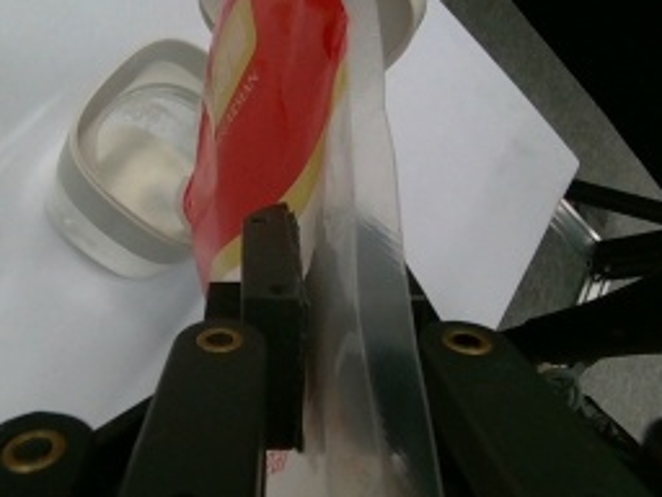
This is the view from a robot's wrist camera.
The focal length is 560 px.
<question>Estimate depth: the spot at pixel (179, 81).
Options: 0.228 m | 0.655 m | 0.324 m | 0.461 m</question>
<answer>0.228 m</answer>
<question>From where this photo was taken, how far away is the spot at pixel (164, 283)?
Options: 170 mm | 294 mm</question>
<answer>294 mm</answer>
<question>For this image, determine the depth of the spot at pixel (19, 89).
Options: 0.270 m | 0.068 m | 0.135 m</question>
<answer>0.270 m</answer>
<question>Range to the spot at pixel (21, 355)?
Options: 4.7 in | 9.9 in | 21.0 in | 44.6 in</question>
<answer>9.9 in</answer>
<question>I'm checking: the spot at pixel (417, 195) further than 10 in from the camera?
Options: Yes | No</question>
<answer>Yes</answer>
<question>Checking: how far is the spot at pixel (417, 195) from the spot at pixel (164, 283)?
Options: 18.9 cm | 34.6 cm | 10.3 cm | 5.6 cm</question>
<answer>18.9 cm</answer>
